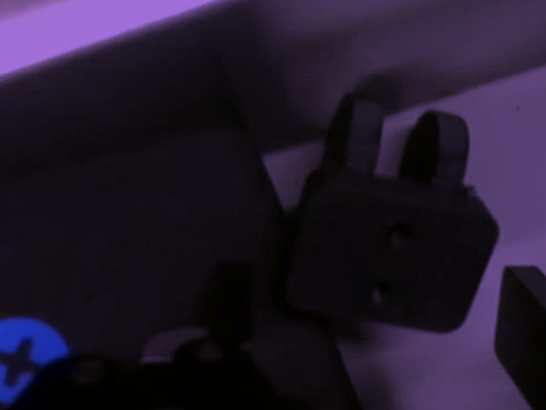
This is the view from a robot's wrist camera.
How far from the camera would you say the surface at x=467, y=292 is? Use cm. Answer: 15.9 centimetres.
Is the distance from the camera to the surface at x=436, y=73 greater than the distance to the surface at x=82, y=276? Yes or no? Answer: Yes.
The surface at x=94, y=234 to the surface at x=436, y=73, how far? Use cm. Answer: 8.5 centimetres.
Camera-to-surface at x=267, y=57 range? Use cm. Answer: 17.3 centimetres.
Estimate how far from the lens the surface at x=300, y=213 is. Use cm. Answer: 15.4 centimetres.
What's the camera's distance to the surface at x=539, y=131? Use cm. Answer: 18.4 centimetres.
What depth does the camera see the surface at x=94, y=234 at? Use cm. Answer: 15.0 centimetres.
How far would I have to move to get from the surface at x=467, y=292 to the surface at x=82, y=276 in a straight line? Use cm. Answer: 7.8 centimetres.
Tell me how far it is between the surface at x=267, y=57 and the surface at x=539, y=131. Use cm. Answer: 6.7 centimetres.
